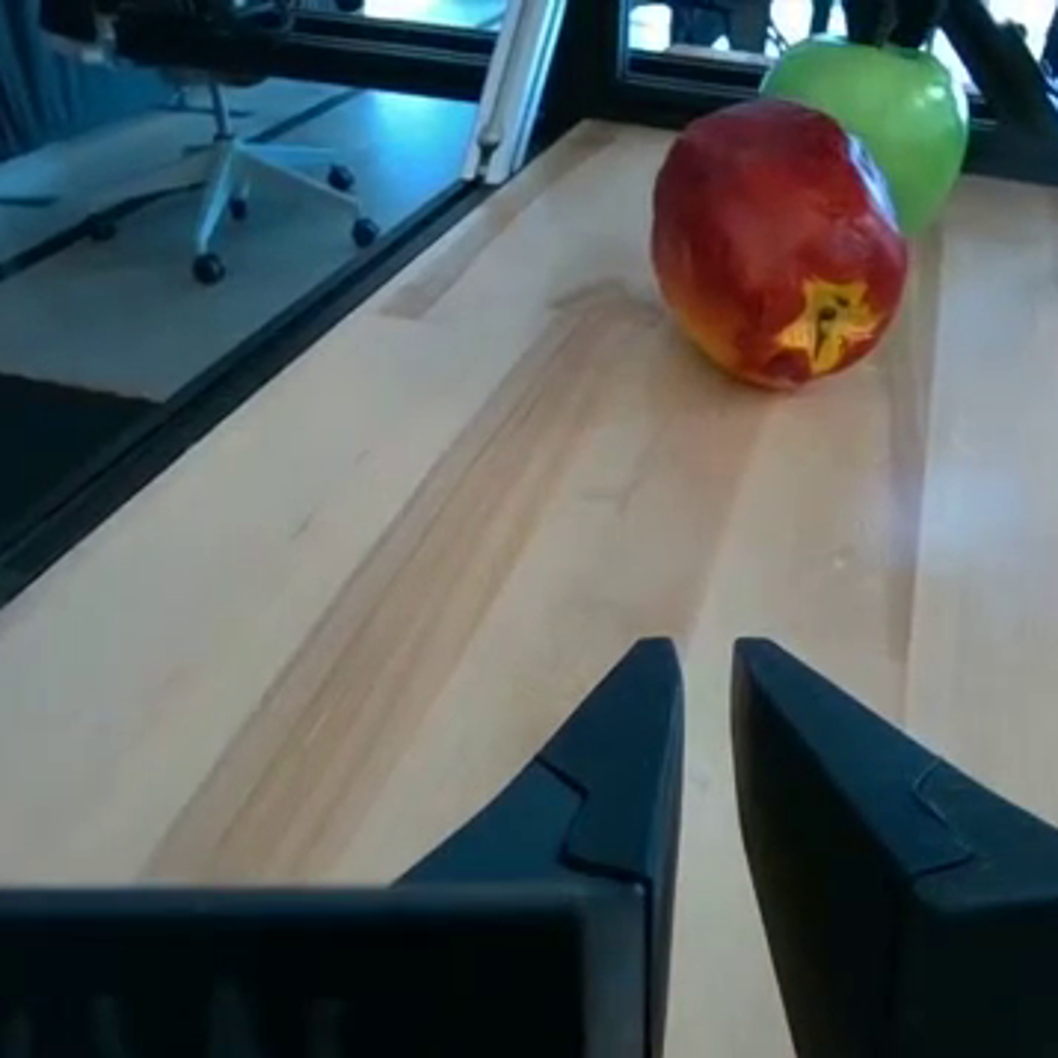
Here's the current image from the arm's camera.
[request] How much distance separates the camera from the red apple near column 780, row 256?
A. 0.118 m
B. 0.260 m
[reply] B
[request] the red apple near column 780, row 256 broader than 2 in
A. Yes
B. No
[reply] A
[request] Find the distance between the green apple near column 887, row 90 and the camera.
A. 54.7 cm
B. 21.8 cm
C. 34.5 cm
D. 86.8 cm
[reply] C
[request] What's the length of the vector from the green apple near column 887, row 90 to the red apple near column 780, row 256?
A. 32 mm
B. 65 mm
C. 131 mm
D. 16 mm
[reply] C
